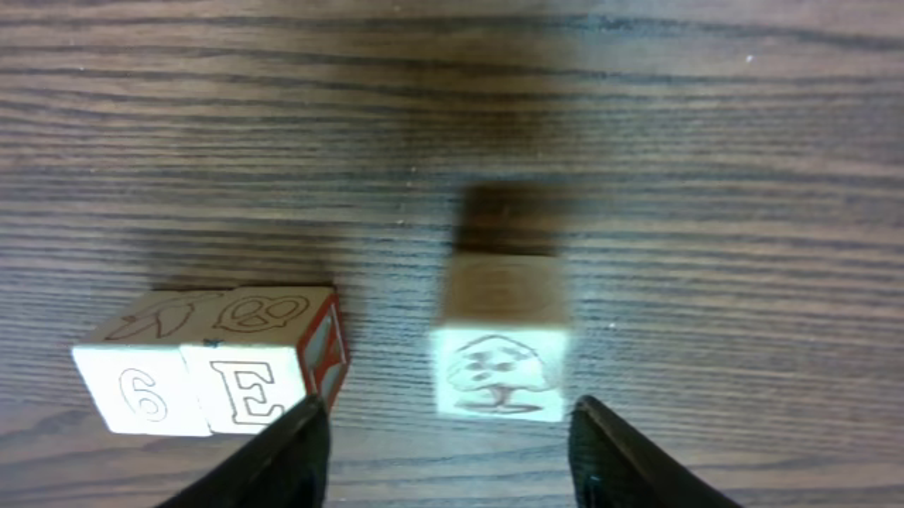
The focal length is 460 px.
the block at (500, 336) camera depth ... 10.0 cm
the block at (500, 336) aperture needed ... 3.0 cm
